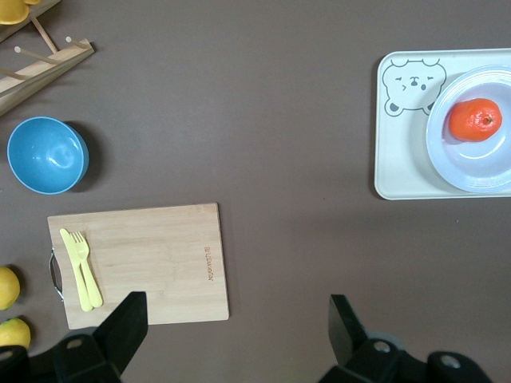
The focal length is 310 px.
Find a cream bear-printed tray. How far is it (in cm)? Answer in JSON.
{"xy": [412, 77], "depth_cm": 55.5}
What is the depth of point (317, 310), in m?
0.626
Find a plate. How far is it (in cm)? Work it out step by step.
Pixel: (474, 167)
Edges: (468, 72), (468, 191)
Apparent size = 191 - 72 = 119 px
True size ≈ 21.4 cm
Depth = focal length × true size / apparent size = 310 × 21.4 / 119 = 55.7 cm
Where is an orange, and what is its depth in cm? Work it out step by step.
Pixel: (476, 119)
Edges: (475, 99), (475, 141)
Apparent size = 141 - 99 = 42 px
True size ≈ 7.1 cm
Depth = focal length × true size / apparent size = 310 × 7.1 / 42 = 52.4 cm
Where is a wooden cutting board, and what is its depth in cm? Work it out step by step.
Pixel: (162, 251)
Edges: (61, 274), (222, 261)
Apparent size = √((222 - 61)² + (274 - 261)²) = 162 px
True size ≈ 32.2 cm
Depth = focal length × true size / apparent size = 310 × 32.2 / 162 = 61.6 cm
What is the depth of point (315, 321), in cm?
63.0
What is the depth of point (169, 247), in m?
0.595
